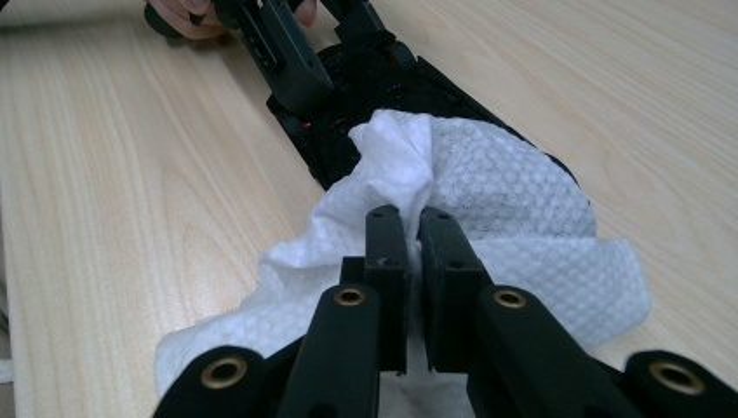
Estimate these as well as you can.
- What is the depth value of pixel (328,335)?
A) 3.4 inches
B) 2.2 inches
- B
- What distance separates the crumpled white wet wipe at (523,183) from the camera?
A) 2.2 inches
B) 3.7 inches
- B
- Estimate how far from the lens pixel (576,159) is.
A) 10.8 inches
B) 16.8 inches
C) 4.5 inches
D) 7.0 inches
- D
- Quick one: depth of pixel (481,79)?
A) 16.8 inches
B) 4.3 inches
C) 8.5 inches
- C
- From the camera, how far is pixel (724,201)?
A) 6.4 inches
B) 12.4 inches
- A
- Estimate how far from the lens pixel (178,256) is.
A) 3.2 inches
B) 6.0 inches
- B
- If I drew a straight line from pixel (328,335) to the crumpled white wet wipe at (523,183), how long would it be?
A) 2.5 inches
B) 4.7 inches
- A
